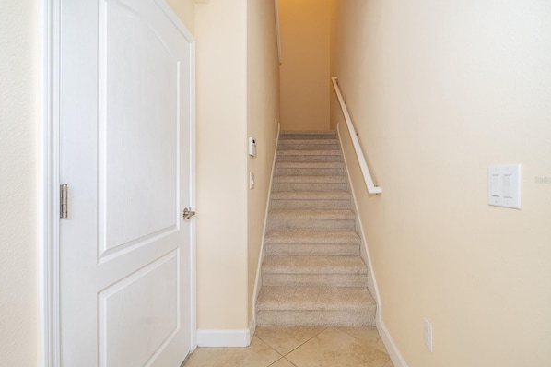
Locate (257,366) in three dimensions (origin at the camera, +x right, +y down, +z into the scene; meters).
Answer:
(-0.11, 1.07, 1.47)

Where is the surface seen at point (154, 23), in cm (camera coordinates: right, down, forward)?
(-57, -76, 116)

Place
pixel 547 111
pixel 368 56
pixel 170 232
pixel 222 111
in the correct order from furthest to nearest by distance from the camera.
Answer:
pixel 368 56, pixel 222 111, pixel 170 232, pixel 547 111

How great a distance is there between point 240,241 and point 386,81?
139cm

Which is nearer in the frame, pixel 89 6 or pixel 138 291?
pixel 89 6

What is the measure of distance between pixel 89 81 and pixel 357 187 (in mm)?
2187

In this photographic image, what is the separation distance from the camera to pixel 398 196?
56.4 inches

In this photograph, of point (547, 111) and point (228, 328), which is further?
point (228, 328)

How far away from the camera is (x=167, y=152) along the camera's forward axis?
4.27ft

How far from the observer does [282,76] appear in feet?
15.3

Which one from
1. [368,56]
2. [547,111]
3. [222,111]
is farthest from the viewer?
[368,56]

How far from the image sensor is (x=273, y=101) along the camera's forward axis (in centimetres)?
324

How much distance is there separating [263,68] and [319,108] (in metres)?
2.43

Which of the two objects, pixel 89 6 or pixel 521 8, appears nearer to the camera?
pixel 521 8

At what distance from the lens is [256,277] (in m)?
1.91

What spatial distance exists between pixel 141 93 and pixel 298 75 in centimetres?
402

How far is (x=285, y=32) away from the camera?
4597 mm

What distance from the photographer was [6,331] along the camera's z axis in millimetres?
592

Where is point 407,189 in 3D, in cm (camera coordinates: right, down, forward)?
(69, 3, 131)

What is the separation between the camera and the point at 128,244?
1.02 metres

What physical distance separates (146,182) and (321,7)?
4.84m

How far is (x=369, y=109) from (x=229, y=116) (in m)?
1.13

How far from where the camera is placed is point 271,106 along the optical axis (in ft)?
9.90
